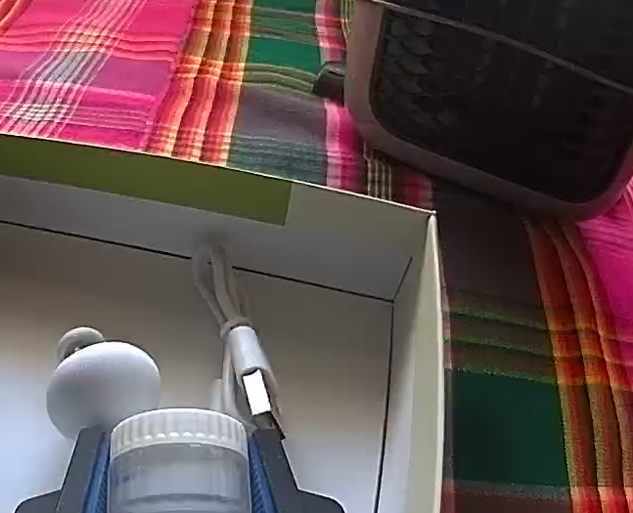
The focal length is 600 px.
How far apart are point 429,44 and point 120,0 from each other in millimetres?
205

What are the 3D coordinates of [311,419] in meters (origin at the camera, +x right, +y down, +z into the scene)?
(0.000, 0.039, 0.143)

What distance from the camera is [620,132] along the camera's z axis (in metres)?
0.18

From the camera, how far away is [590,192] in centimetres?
19.9

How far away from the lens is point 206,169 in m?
0.15

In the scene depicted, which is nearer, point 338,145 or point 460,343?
point 460,343

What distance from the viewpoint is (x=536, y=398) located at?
6.51 inches

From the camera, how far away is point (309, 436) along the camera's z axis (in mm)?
140

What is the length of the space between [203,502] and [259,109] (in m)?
0.18

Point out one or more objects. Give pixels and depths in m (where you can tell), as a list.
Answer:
- cable (241, 346)
- grey fan heater (529, 23): 0.174 m
- white screw lid (180, 430): 0.101 m
- white knob (104, 380): 0.116 m

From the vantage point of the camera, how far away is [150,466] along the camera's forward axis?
99 mm

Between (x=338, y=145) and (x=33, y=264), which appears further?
(x=338, y=145)

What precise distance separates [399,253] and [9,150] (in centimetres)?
11.1

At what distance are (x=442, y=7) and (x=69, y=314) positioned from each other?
0.15 metres

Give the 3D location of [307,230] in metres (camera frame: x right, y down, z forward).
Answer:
(-0.002, -0.007, 0.159)

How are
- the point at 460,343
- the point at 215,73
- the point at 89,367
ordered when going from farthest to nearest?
the point at 215,73 > the point at 460,343 > the point at 89,367

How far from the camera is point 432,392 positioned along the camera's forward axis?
0.12 meters

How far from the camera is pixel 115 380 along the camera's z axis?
0.383 feet
